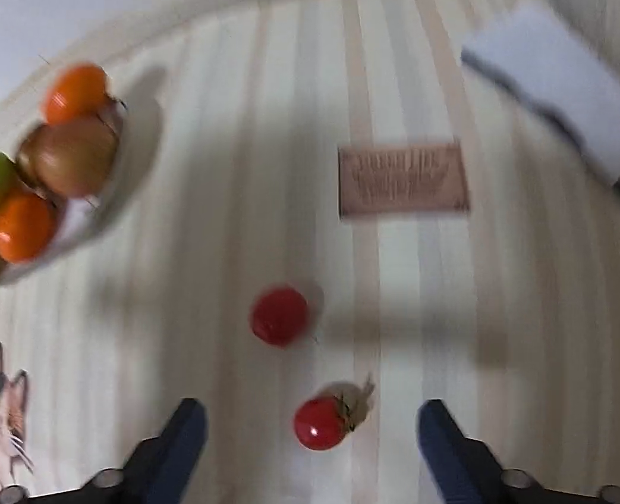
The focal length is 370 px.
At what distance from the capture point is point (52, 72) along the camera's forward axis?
347mm

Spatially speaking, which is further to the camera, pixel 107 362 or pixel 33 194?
pixel 33 194

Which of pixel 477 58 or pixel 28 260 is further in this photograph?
pixel 28 260

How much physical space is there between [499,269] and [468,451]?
0.125 m

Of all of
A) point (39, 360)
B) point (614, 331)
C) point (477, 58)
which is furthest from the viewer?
point (39, 360)

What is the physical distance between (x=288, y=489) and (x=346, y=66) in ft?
0.922

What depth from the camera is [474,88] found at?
217 mm

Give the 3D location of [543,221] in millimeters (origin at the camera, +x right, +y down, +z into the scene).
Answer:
(130, -22, 177)

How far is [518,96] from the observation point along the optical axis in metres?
0.203

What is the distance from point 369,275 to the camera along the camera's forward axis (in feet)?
0.637

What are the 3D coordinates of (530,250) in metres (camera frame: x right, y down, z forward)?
(0.119, -0.005, 0.174)

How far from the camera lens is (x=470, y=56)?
0.700 ft

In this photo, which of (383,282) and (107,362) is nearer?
(383,282)

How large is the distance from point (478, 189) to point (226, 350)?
0.172m

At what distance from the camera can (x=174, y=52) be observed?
32.3 centimetres

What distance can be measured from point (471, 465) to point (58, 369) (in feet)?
0.975

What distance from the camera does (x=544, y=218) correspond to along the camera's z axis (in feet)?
0.581

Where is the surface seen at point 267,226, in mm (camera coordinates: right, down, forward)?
(-25, -16, 221)

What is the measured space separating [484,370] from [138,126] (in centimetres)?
32.5

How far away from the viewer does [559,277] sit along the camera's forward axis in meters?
0.165

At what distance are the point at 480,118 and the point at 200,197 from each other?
192 millimetres

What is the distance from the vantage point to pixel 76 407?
220 millimetres

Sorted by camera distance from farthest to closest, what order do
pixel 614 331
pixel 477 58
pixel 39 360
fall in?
pixel 39 360 → pixel 477 58 → pixel 614 331
